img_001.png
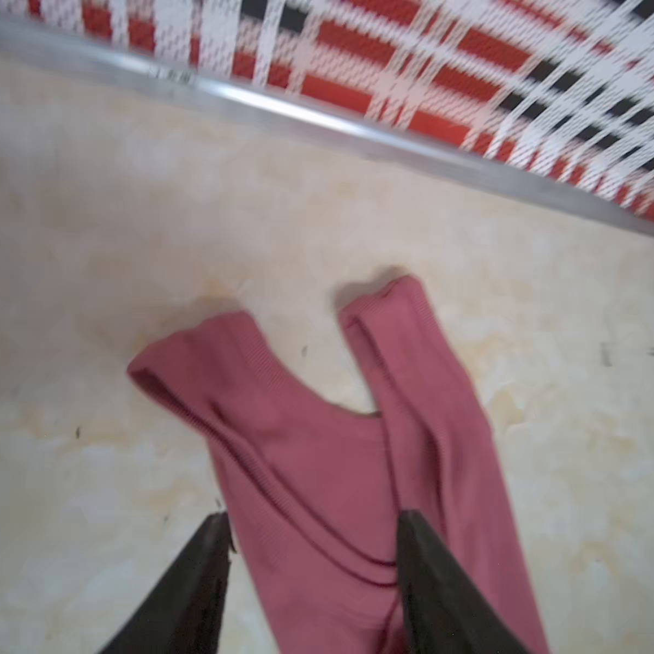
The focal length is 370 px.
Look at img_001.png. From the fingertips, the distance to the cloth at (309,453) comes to 13.0 centimeters.
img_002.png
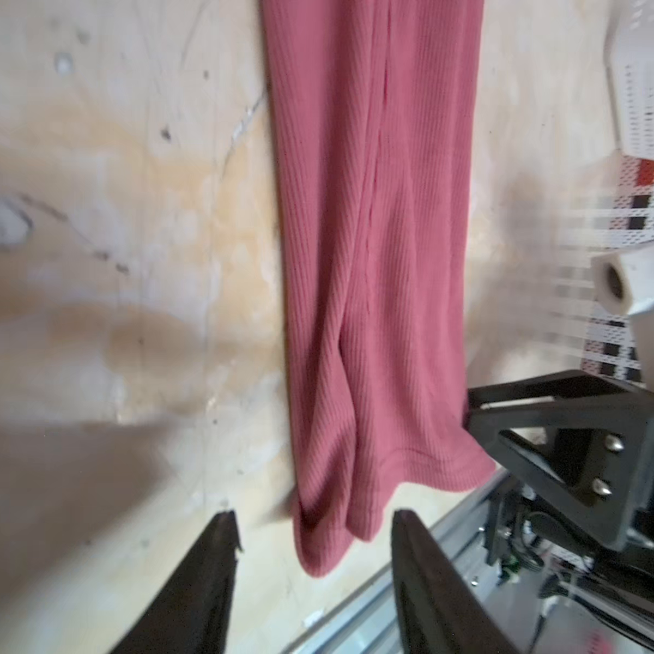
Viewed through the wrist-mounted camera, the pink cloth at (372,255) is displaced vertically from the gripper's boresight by 4.7 centimeters up.
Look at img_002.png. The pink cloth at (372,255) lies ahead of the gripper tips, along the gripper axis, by 7.2 centimeters.
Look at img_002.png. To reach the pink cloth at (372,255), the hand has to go right.
